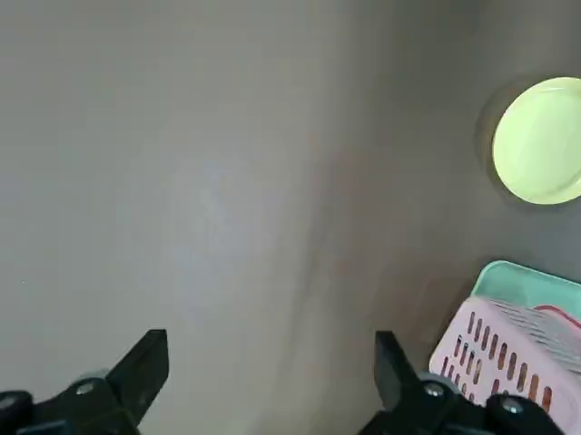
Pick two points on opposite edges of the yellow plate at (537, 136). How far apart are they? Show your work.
Real size: about 17.7 cm
Edges: (536, 84), (536, 203)
Apparent size = 203 - 84 = 119 px
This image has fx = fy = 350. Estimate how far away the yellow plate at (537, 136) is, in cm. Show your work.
Depth = focal length * real size / apparent size = 350 * 17.7 / 119 = 52.1 cm
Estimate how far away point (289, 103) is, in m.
0.53
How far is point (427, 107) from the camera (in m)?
0.53
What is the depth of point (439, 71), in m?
0.52
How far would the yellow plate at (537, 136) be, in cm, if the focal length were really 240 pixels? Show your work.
Depth = focal length * real size / apparent size = 240 * 17.7 / 119 = 35.7 cm
